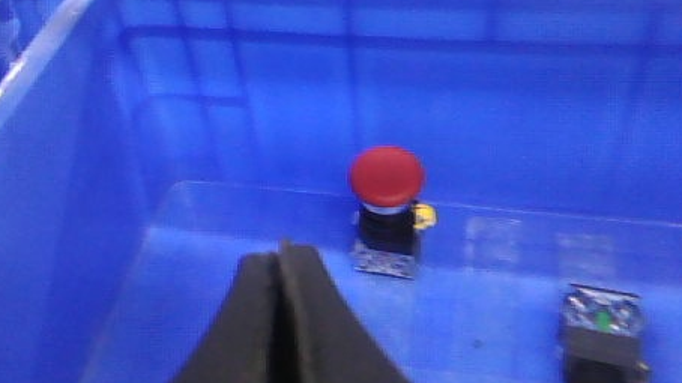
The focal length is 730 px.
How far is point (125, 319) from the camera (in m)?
0.41
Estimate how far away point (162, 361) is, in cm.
39.1
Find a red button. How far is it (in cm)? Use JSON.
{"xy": [385, 171], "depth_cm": 36.8}
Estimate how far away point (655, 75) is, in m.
0.34
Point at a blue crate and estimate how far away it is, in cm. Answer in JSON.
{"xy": [178, 128], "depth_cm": 44.6}
